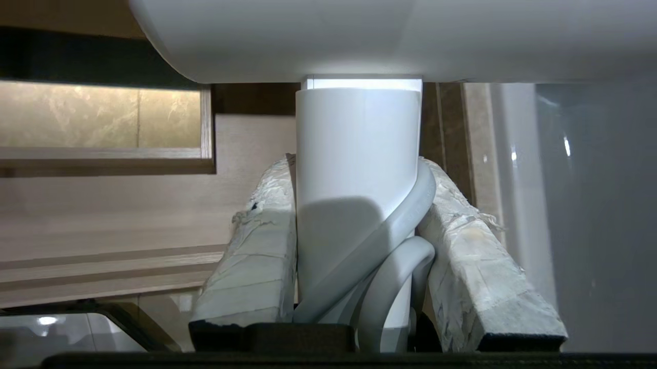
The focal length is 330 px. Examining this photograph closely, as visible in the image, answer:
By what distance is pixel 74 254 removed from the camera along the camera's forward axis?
605 millimetres

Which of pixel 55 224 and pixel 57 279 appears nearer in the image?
pixel 57 279

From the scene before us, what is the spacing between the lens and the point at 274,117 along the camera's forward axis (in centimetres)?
75.0

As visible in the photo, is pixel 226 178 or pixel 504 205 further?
pixel 226 178

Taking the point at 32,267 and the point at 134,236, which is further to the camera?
the point at 134,236

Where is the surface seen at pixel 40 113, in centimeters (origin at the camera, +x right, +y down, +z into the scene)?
(-55.8, -13.9, 63.1)

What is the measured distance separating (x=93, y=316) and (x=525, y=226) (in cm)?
77.1

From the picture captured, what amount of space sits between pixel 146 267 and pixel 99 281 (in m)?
0.08

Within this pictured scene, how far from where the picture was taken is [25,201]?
1.936 feet

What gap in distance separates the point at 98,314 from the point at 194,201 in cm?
27.1

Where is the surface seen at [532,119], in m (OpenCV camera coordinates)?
(0.320, -0.106, 0.524)

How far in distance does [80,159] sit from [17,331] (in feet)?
1.11

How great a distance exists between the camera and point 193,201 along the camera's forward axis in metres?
0.68

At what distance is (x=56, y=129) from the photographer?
63.5 cm

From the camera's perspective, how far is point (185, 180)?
67.9 cm

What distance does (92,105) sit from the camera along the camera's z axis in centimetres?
66.1

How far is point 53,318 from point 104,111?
0.40 metres

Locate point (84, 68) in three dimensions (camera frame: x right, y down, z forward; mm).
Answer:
(-499, -238, 666)

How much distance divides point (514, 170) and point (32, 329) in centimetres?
86.3

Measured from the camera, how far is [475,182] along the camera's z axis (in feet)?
1.67

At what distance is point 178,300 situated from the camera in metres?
0.88
